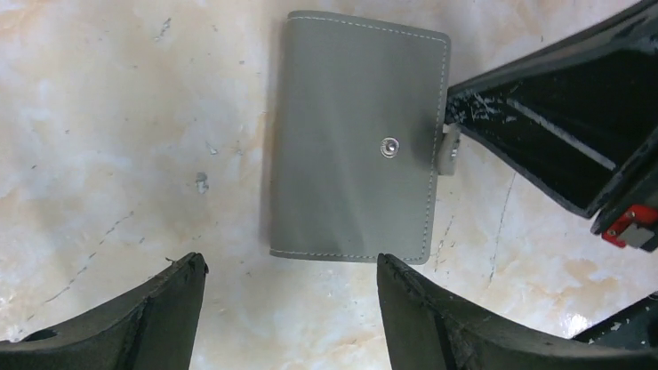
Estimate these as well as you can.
* **axial distance tip to the silver stud at (389, 146):** 5 cm
* **the wallet at (360, 101) from gripper fingertips:** 8 cm
* **the silver stud at (389, 146) left-right offset:** 4 cm right
